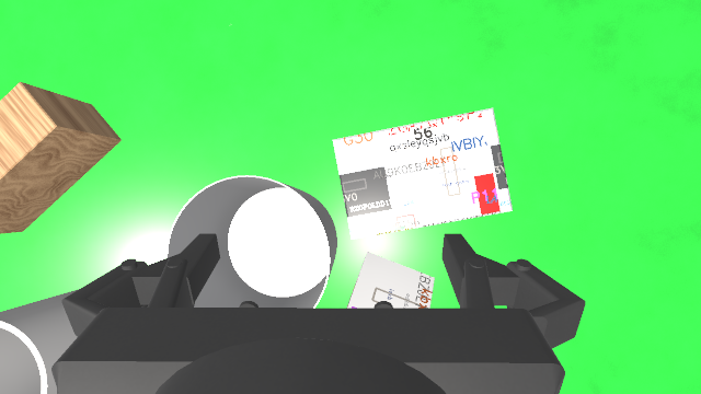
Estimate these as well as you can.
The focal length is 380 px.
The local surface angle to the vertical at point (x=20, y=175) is 0°.
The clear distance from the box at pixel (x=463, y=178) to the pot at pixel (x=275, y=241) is 0.023 metres.
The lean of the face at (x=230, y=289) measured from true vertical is 3°.
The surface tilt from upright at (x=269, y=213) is 90°.
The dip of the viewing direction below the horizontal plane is 86°.
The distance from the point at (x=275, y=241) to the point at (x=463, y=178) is 0.217 metres.
